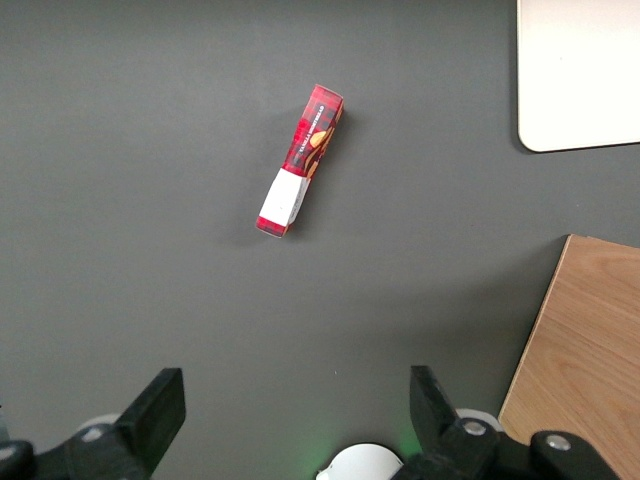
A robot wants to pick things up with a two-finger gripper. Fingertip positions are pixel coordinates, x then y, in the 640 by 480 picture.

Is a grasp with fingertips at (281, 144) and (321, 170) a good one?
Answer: Yes

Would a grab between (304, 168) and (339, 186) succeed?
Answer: No

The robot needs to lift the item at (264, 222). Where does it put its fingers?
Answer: [[281, 156], [316, 173]]

